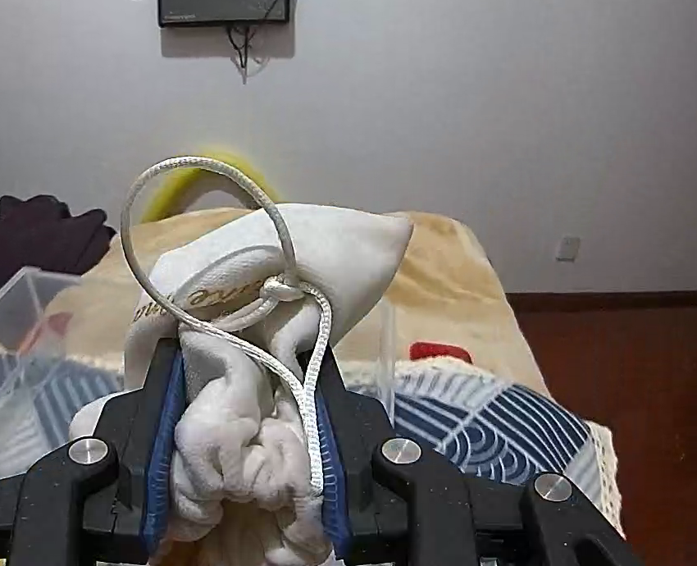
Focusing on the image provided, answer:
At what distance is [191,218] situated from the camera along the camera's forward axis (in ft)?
2.77

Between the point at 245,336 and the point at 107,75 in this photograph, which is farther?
the point at 107,75

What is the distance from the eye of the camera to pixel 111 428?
82 mm

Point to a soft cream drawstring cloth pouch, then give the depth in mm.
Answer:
(261, 312), 112 mm

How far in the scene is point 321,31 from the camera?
4.568ft

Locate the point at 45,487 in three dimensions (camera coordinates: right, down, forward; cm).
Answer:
(-4.4, 3.3, 6.4)

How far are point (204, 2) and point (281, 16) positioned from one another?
0.23 m

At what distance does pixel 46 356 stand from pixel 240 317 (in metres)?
0.29

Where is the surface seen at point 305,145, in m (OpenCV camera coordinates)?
(-0.129, -0.430, 1.555)

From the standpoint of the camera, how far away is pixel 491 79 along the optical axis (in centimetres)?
149.1

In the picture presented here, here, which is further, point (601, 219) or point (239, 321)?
point (601, 219)

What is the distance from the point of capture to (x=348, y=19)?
54.35 inches

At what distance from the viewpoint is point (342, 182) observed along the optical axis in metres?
1.62

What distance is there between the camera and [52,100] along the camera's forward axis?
1.40 meters

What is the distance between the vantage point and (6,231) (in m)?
0.76

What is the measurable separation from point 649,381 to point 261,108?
159.1 cm

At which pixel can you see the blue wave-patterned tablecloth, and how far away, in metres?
(480, 426), 0.293 metres

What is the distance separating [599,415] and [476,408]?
1324 millimetres

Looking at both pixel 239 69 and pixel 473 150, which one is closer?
pixel 239 69
